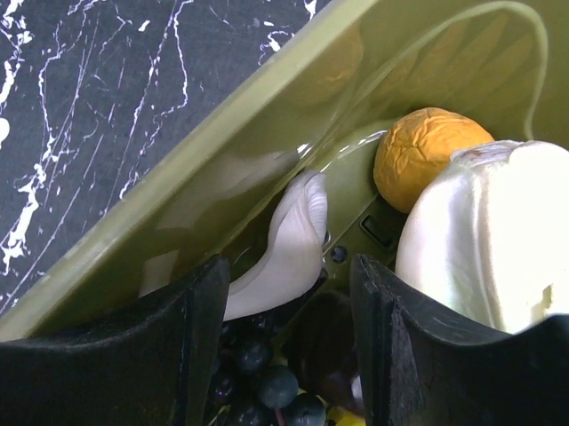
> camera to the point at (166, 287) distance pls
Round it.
Depth: 11 centimeters.
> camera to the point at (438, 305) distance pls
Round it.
Depth: 9 centimeters.
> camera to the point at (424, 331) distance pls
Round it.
Depth: 7 centimeters.
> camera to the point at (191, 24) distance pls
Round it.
Depth: 25 centimeters.
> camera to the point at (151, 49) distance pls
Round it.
Depth: 24 centimeters.
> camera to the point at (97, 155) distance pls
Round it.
Depth: 24 centimeters.
